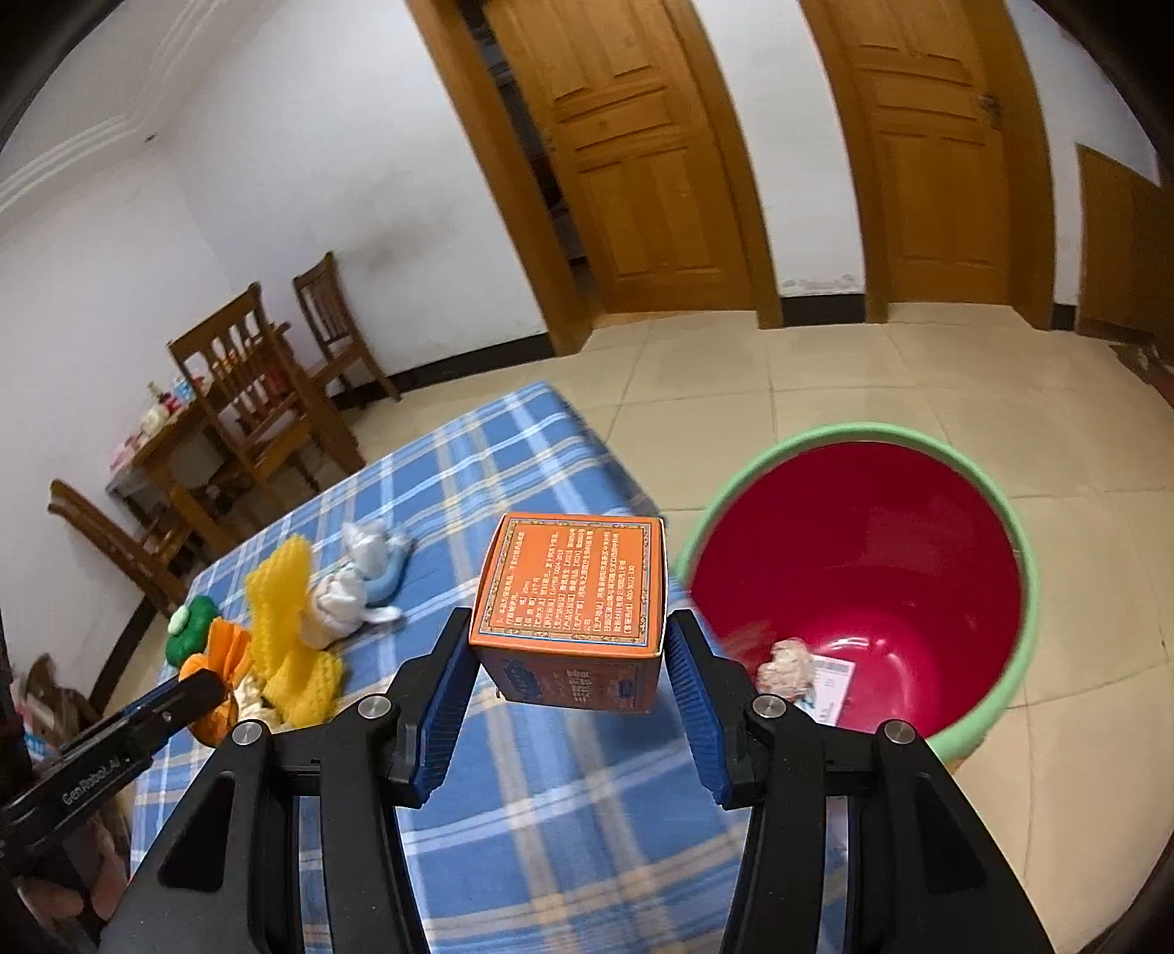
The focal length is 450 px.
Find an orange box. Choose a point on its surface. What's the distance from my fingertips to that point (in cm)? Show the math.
Where the fingertips would meet: pixel (581, 627), depth ≈ 12.9 cm
Orange box: pixel (569, 617), depth ≈ 10.8 cm
Forward = object depth - fingertip depth = 10.8 - 12.9 = -2.1 cm
Right of the fingertips ≈ -0.3 cm
Down from the fingertips ≈ -0.9 cm
Total distance = √(forward² + right² + down²) = √((-2.1)² + (-0.3)² + (-0.9)²) = 2.3 cm
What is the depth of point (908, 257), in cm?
130.0
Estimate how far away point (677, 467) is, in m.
1.170
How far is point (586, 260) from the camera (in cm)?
214.7
